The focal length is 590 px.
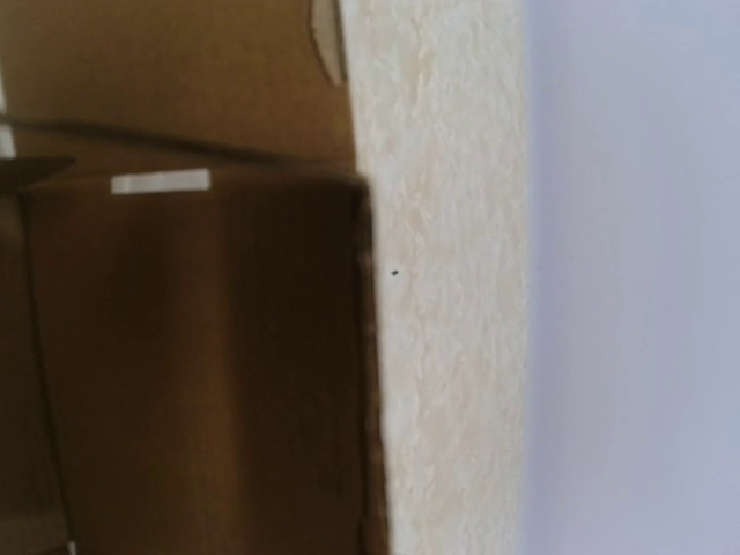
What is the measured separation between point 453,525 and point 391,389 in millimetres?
159

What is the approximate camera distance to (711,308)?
48.4 cm

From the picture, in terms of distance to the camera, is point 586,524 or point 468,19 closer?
point 468,19

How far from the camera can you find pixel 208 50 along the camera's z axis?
0.704 ft

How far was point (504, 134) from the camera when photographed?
18.69 inches

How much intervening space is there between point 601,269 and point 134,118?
46.3 cm

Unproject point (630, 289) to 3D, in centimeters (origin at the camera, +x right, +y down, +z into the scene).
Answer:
(24.9, 1.1, 52.3)

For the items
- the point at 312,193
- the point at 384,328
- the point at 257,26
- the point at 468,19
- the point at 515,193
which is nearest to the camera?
the point at 257,26

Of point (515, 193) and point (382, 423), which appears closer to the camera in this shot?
point (382, 423)

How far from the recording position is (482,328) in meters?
0.446

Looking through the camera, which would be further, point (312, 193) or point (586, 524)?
point (586, 524)

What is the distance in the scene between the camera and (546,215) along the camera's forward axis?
0.561m

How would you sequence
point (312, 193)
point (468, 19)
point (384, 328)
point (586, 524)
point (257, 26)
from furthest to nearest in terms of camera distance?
point (586, 524)
point (468, 19)
point (384, 328)
point (312, 193)
point (257, 26)

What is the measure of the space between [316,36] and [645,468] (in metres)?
0.496

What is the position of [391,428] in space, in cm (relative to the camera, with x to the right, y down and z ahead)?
(1.6, 8.7, 33.4)

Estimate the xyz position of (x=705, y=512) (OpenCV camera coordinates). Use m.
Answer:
(0.328, 0.225, 0.496)

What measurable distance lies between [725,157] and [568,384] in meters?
0.260

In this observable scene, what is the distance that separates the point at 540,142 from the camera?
55.6 centimetres

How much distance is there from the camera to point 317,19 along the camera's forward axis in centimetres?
26.4

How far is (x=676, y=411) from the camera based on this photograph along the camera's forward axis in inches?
19.98

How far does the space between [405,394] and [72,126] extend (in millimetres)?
241

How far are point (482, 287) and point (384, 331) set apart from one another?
14.6 centimetres

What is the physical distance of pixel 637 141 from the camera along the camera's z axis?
507mm
